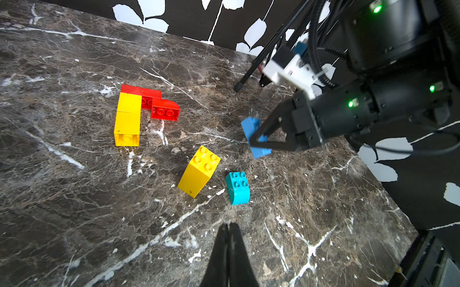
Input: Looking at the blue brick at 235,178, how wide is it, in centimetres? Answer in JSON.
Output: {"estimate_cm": 3}
